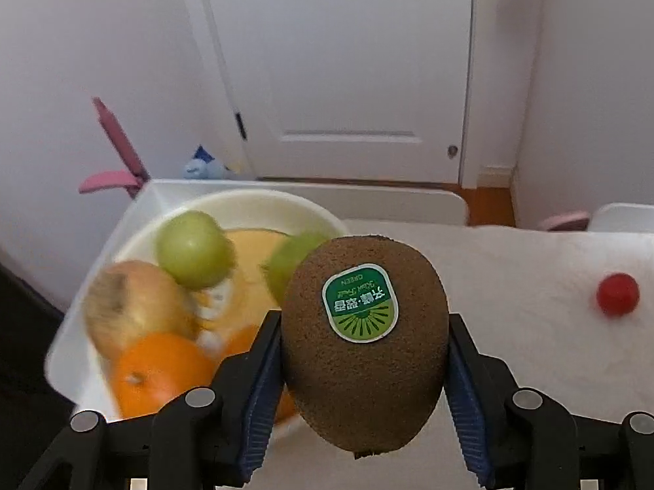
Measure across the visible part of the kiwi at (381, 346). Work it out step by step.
Physical size: about 4.0 cm
Edges: (283, 346), (447, 346)
Size in pixels = 447 - 283 = 164 px
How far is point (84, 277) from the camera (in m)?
0.712
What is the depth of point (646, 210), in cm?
26.2
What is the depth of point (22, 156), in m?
0.528
